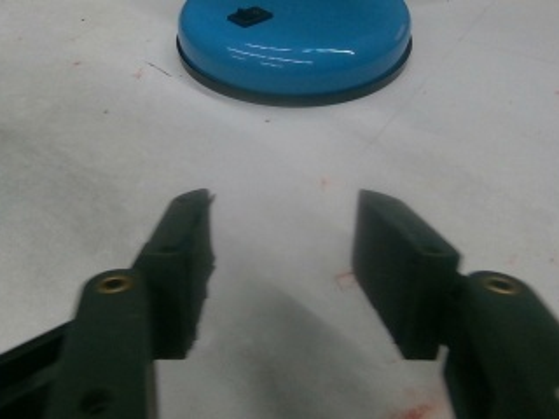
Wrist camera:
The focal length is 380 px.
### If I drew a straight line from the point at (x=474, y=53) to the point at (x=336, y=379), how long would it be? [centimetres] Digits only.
21.7

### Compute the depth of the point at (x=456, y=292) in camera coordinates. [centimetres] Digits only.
7.3

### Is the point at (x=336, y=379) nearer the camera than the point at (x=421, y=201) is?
yes

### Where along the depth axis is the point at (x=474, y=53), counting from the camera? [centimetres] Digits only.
23.7

